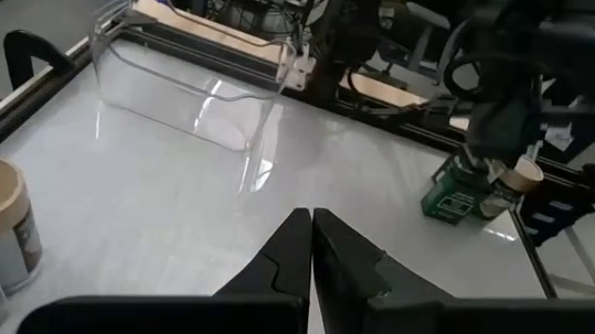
[request] The point at (x=67, y=15) vs the point at (x=507, y=203): is the first one nearer the camera? Return a boolean.
[reply] false
[request] Could you estimate how far the point at (x=319, y=312) is from the camera, in centimetres? Just the number.
[reply] 38.3
[request] What is the distance between the camera and the point at (x=327, y=194), in centimetres? Just the number.
[reply] 51.0
[request] How far apart, point to point, are the point at (x=473, y=319) and the point at (x=89, y=12), in centimetres? Just the number.
[reply] 276.2
